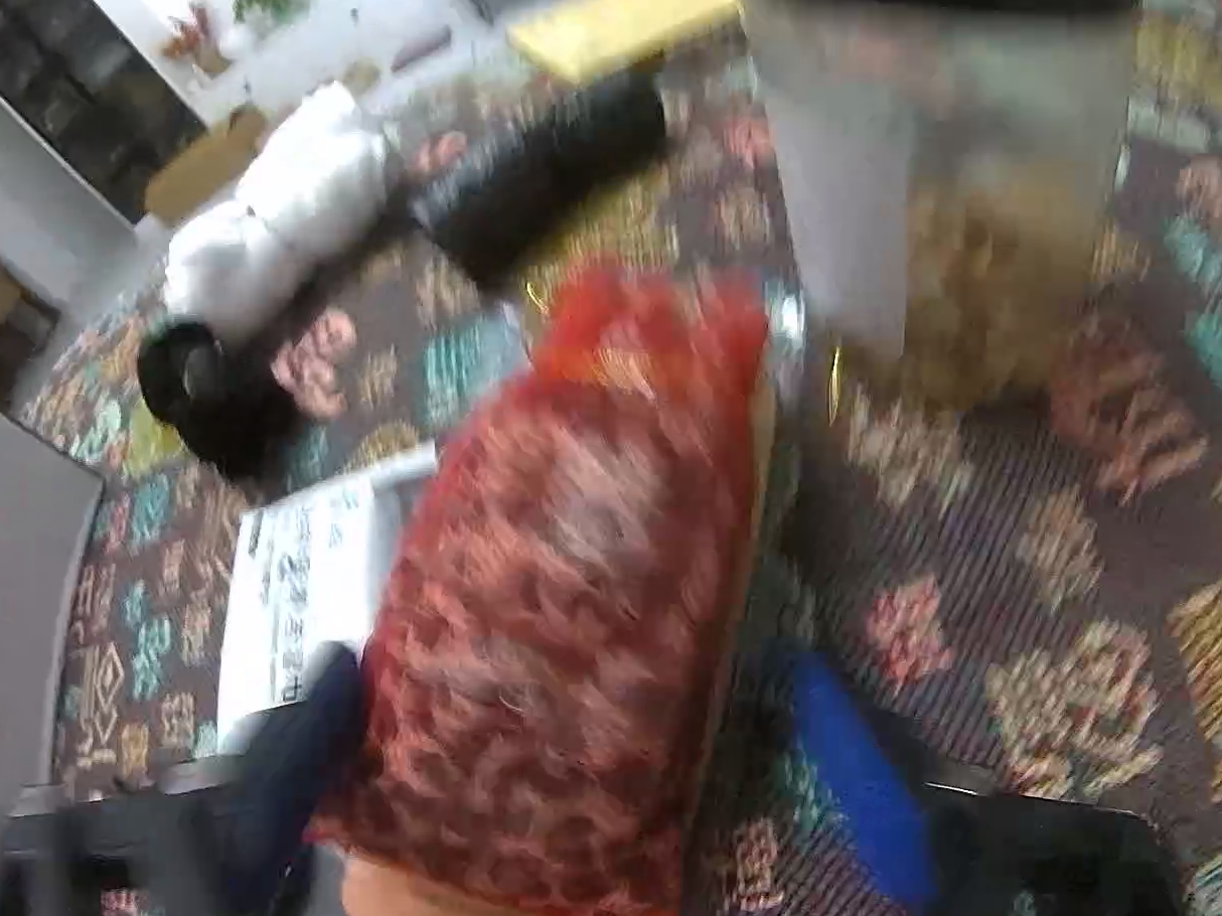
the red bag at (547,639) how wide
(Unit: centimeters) 5.8 centimeters
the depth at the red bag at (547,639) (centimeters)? 9.3 centimeters
